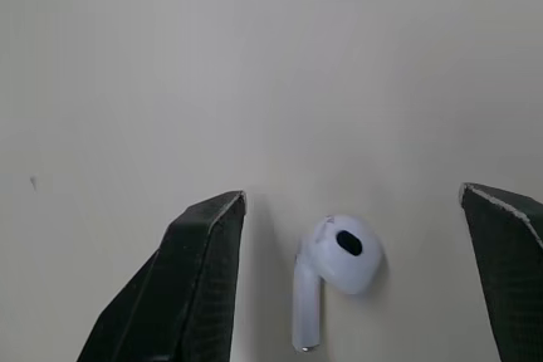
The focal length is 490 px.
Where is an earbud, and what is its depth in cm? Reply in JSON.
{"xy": [343, 253], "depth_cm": 10.4}
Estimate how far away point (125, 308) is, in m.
0.07
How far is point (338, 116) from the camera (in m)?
0.11
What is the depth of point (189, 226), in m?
0.08
